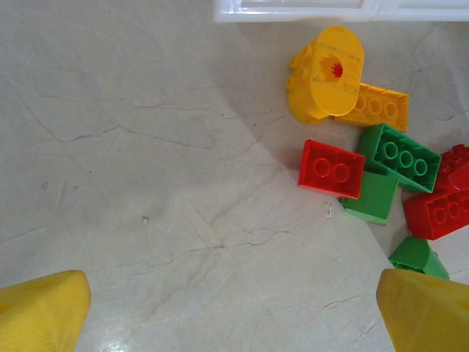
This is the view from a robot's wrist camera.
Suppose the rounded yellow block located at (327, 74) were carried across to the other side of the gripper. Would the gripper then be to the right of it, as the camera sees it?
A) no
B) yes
B
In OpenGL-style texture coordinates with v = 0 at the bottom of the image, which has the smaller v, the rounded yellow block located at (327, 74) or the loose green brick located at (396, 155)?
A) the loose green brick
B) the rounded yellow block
A
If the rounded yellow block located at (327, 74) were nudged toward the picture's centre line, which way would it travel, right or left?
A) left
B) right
A
